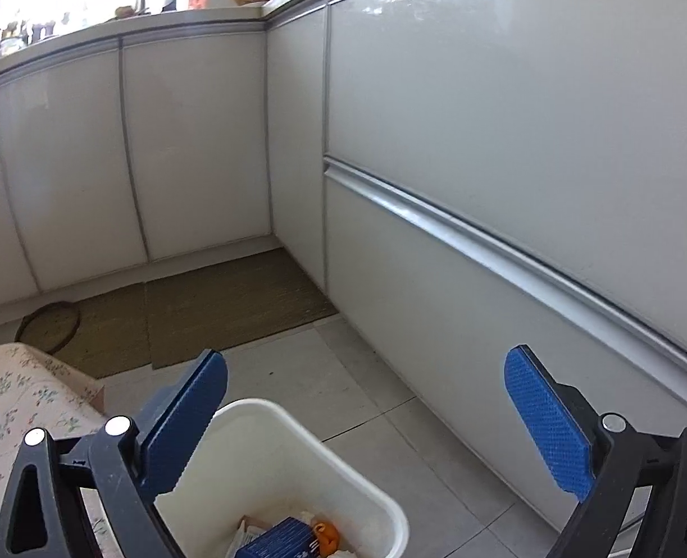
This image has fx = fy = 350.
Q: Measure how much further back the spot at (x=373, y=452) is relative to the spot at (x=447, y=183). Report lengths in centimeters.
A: 17.7
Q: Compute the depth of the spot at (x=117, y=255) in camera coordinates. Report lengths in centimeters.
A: 84.8
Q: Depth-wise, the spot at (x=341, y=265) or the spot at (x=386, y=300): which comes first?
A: spot at (x=386, y=300)
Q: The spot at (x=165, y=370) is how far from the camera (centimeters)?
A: 68.8
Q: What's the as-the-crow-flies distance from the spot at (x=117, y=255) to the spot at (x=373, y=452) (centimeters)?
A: 84.9
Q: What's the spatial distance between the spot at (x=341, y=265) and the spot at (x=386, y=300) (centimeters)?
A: 15.4
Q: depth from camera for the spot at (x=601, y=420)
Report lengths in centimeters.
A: 6.1
